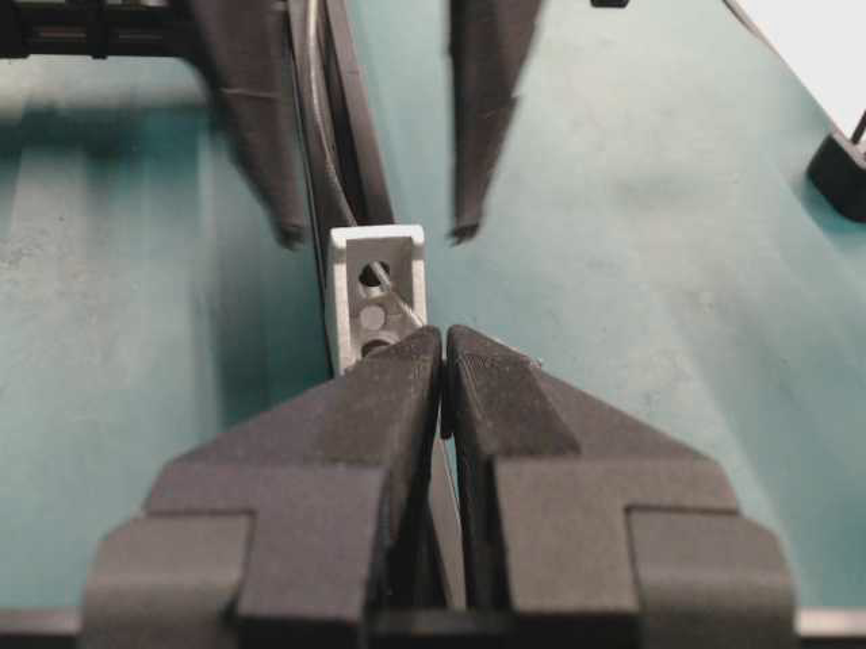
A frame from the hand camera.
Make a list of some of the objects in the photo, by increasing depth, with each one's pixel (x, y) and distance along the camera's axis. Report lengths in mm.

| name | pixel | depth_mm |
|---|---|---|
| silver metal block | [364, 315] | 184 |
| black metal rail | [96, 29] | 279 |
| white board | [823, 42] | 398 |

